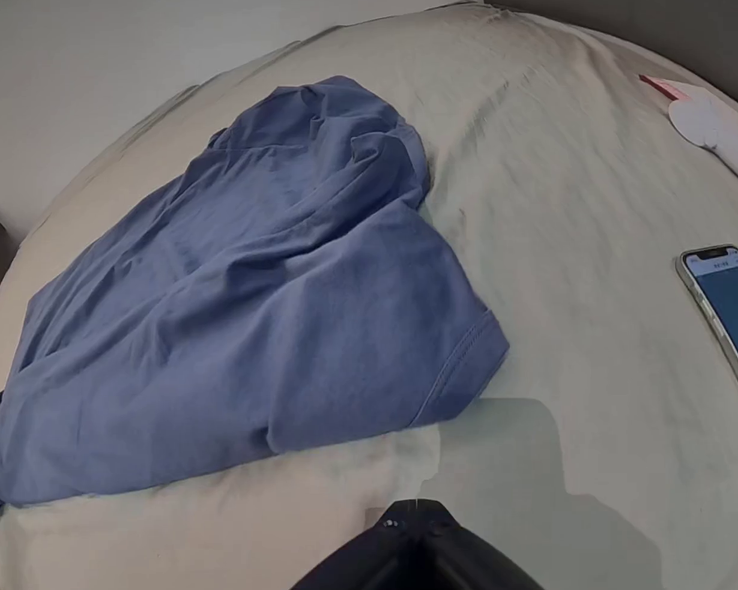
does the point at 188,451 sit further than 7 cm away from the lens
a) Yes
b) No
a) Yes
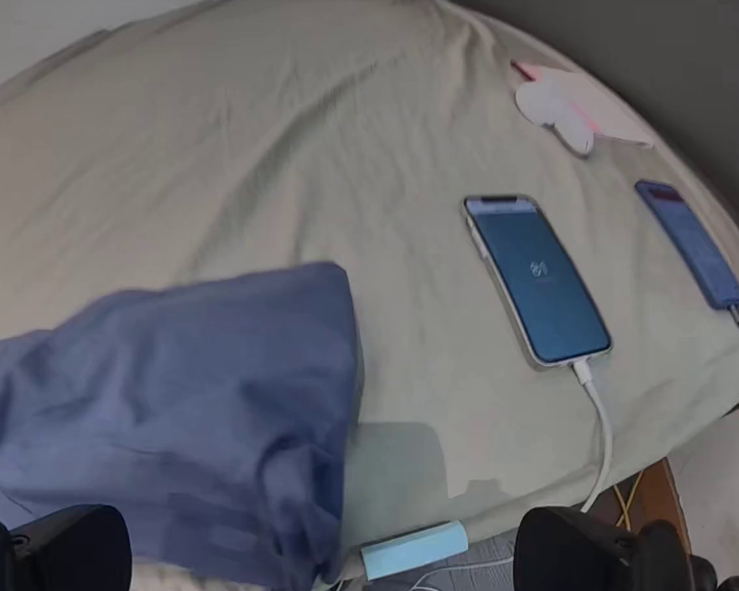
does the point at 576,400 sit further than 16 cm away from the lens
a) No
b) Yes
b) Yes
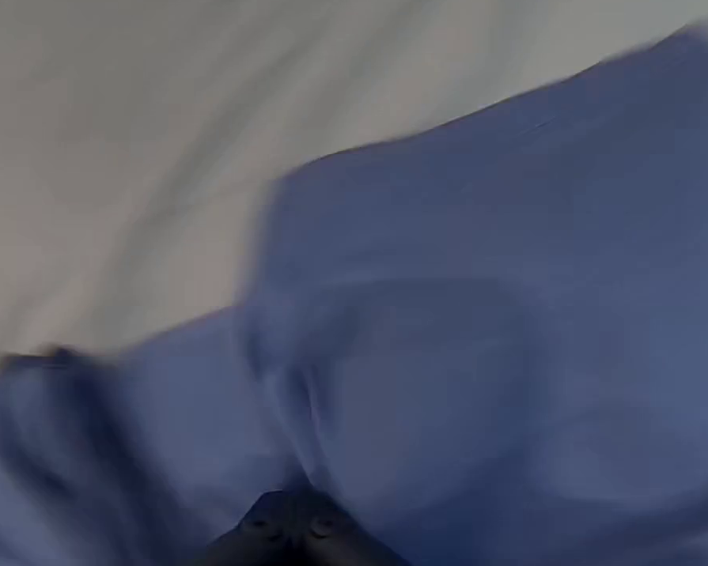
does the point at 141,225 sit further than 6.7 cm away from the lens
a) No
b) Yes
b) Yes
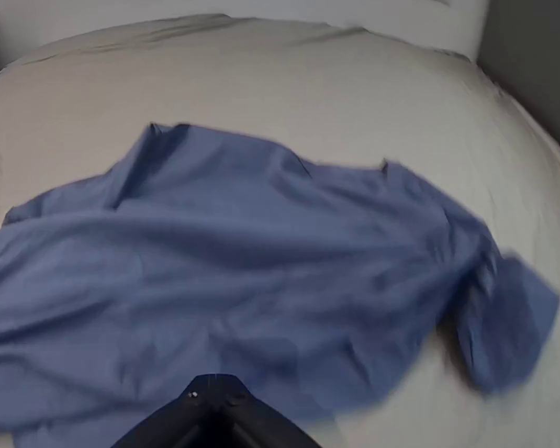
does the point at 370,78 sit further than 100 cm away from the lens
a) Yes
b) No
b) No
